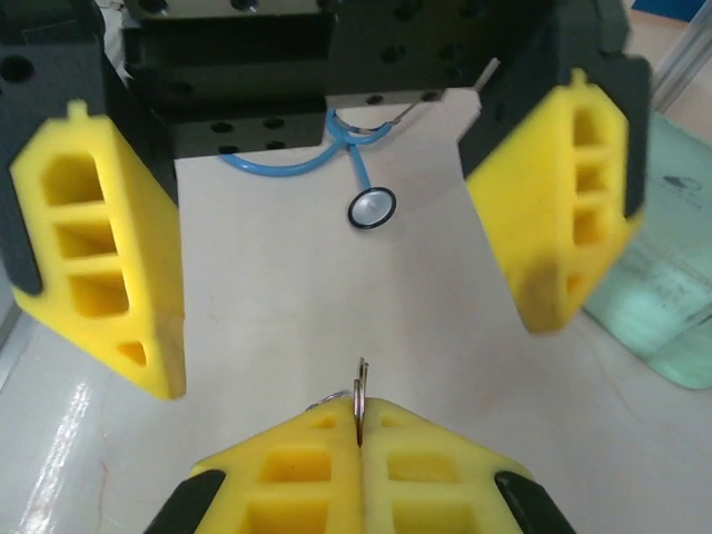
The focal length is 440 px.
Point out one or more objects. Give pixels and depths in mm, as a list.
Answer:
- blue stethoscope [367,207]: 393 mm

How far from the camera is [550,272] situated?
11.4 centimetres

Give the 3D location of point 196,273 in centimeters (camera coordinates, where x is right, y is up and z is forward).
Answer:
(-11.7, -0.5, 32.5)

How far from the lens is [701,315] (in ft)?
1.03

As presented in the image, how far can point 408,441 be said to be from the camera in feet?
0.24

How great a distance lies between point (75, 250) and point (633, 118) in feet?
0.43

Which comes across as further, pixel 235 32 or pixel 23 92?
pixel 235 32

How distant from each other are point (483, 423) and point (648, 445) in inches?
5.00

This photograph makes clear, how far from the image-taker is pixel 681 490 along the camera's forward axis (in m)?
0.29

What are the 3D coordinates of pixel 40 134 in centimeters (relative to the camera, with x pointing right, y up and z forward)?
(-6.0, 2.6, 8.3)

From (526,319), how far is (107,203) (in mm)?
111

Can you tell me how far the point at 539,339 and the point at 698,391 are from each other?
137 mm

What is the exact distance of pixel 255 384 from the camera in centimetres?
27.9

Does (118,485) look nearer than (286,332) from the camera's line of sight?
Yes

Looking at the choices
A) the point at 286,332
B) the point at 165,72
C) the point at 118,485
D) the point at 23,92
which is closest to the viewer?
the point at 23,92

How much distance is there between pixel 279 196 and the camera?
39.7cm

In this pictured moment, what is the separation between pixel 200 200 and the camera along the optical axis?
0.37 metres

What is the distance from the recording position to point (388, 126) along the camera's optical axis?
0.48 meters
